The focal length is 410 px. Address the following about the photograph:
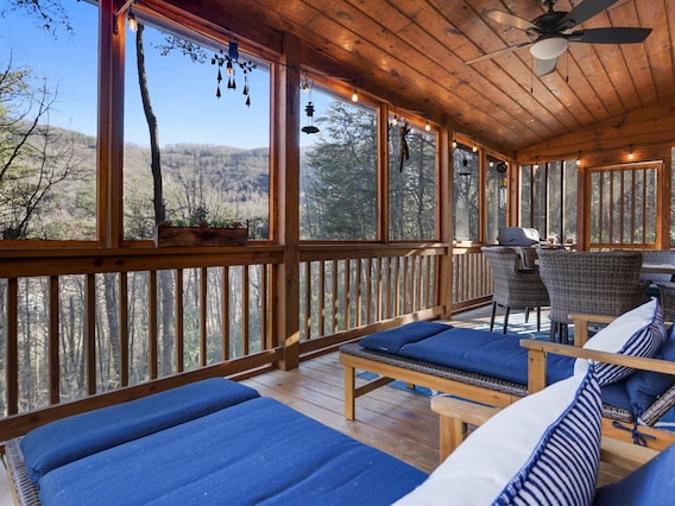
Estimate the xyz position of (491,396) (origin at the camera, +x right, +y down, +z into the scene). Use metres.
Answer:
(0.68, 0.63, 1.77)

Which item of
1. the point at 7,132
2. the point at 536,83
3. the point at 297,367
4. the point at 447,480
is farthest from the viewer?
the point at 536,83

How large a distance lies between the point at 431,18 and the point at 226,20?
1.55 metres

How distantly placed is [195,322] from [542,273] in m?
2.59

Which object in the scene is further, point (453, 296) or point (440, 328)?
point (453, 296)

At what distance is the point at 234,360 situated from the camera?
2.93 m

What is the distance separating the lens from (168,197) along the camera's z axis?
2650 millimetres

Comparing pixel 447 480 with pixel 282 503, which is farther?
pixel 282 503

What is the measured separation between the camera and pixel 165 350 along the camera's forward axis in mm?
2678

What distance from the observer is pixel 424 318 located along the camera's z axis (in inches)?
190

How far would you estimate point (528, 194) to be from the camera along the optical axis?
6971 mm

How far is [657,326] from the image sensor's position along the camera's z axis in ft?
4.76

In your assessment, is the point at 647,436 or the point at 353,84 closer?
the point at 647,436

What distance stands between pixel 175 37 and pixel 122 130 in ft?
2.54

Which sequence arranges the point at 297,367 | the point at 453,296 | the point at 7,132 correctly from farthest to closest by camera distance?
the point at 453,296, the point at 297,367, the point at 7,132

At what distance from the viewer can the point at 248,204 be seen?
10.2 ft

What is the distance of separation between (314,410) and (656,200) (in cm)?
624

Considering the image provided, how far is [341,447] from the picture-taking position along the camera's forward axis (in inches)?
44.6

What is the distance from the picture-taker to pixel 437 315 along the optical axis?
16.5ft

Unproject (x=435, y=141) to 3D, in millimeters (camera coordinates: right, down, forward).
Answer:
(1228, -1389, 5062)

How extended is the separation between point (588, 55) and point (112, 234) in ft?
15.3

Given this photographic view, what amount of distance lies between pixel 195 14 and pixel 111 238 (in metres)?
1.50

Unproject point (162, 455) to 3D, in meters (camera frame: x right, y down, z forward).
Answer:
(-0.47, 0.54, 1.11)
